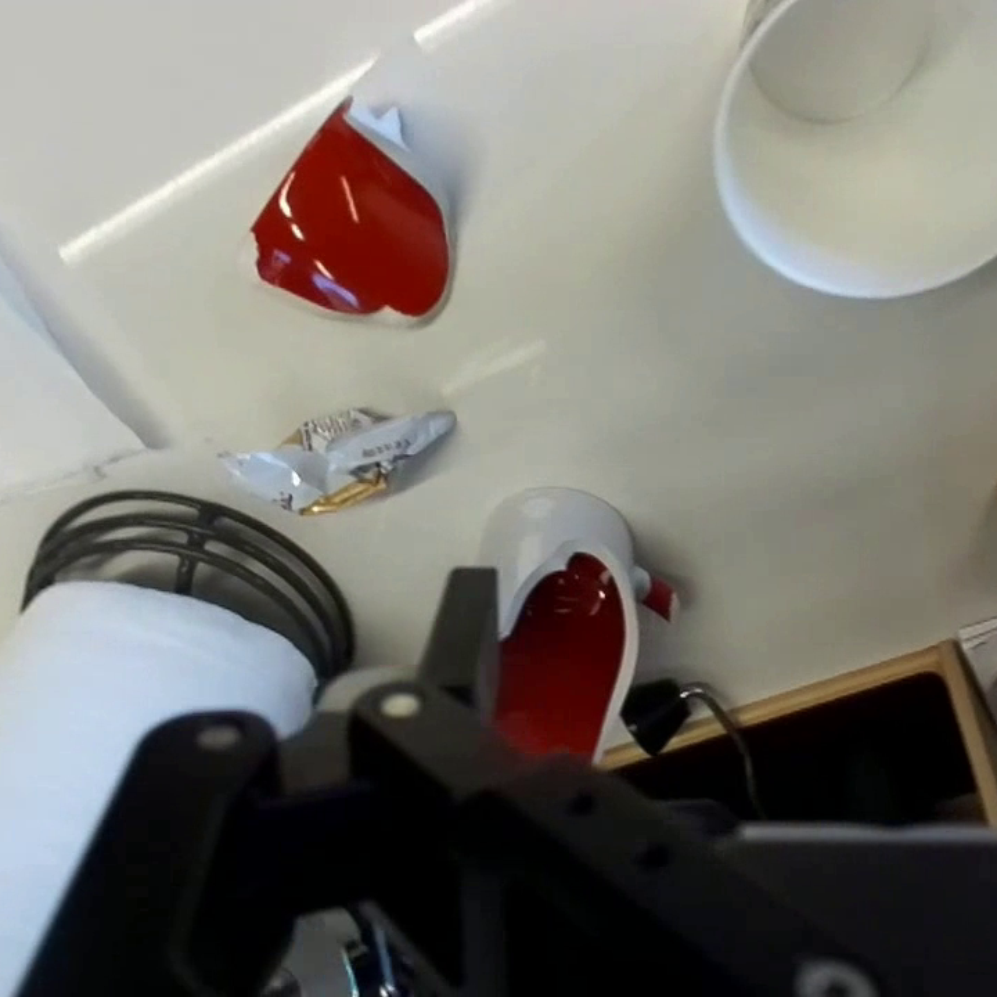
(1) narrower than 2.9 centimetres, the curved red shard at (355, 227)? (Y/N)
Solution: N
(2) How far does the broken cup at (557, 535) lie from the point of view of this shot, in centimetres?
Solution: 43.7 centimetres
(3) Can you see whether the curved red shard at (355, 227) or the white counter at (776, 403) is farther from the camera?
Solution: The white counter
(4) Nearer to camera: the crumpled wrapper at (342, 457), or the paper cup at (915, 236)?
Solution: The paper cup
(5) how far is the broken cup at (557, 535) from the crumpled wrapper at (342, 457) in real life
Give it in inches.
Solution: 3.8 inches
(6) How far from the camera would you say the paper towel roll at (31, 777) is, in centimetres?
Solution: 37.8 centimetres
